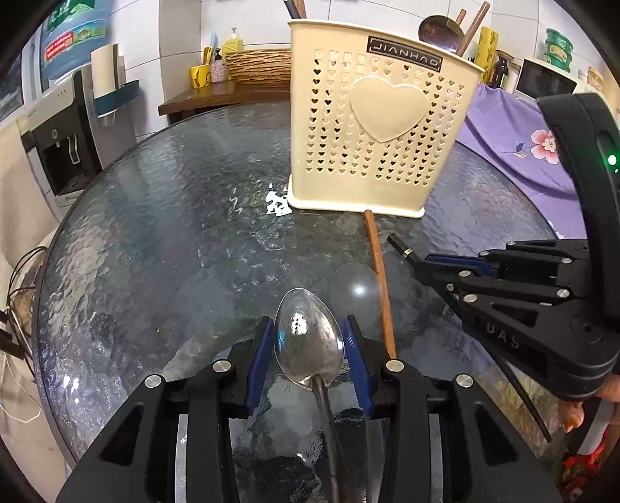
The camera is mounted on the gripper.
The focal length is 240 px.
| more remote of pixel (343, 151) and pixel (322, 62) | Pixel (343, 151). |
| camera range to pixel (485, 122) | 22.6 inches. |
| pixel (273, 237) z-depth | 7.2 inches. |
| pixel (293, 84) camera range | 4.9 inches. |
